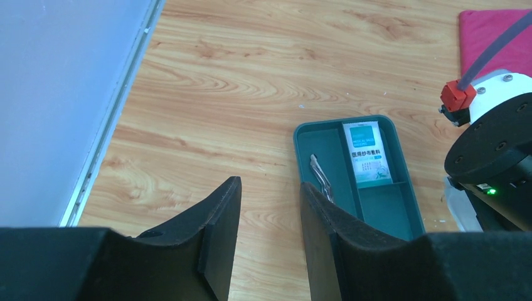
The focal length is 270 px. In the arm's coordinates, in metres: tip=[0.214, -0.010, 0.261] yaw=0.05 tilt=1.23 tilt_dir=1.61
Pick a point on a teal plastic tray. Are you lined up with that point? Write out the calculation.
Teal plastic tray: pixel (383, 205)
Where the gripper would land, going straight down: (267, 227)
Offset right in the picture ~ 0.170 m
Offset up in the picture ~ 0.036 m
Picture right, in the arm's axes = (cos(yaw), sin(yaw)) = (cos(0.05), sin(0.05)) = (0.999, 0.050)
Picture up, in the arm's axes = (-sin(yaw), cos(yaw)) = (-0.050, 0.999)
Move = offset right * picture right + offset up * picture up = 0.170 * (0.999, 0.050) + 0.036 * (-0.050, 0.999) = (0.168, 0.044) m
New position = tip + move = (0.214, -0.010) + (0.168, 0.044) = (0.382, 0.034) m
Length of the move = sqrt(0.168**2 + 0.044**2) = 0.174 m
Lined up (within 0.02 m)? 0.174 >= 0.02, so no
